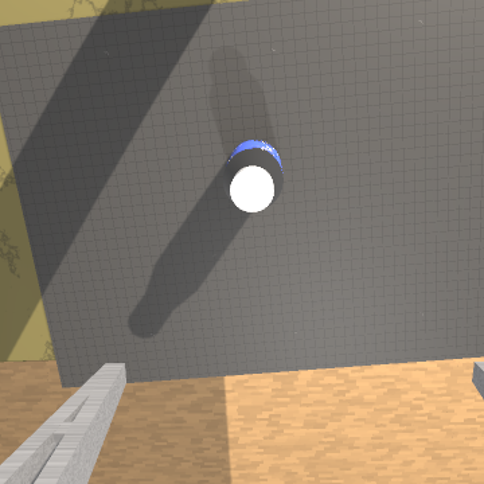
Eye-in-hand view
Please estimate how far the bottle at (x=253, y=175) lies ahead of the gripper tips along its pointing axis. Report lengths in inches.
about 9.7in
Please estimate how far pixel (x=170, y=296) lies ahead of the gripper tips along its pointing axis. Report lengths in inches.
about 14.7in
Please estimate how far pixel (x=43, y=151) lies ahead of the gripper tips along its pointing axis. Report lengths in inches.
about 14.6in
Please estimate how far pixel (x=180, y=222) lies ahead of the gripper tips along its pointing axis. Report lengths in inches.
about 14.6in
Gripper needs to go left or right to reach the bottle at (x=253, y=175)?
left
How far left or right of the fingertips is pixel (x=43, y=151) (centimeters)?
left by 20.3cm
